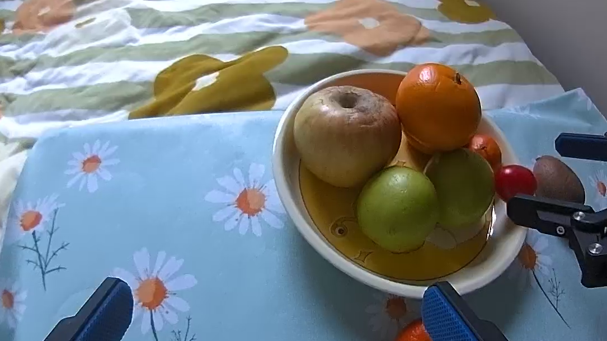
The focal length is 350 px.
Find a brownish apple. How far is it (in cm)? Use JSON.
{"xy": [346, 135], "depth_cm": 20.1}
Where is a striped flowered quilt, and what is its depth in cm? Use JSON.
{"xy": [170, 26], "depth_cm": 71.4}
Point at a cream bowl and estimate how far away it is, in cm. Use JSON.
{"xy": [287, 188], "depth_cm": 21.6}
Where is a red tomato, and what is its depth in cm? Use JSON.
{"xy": [515, 181], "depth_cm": 20.6}
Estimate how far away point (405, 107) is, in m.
0.20
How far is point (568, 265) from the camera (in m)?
0.22
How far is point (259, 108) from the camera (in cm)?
54.6
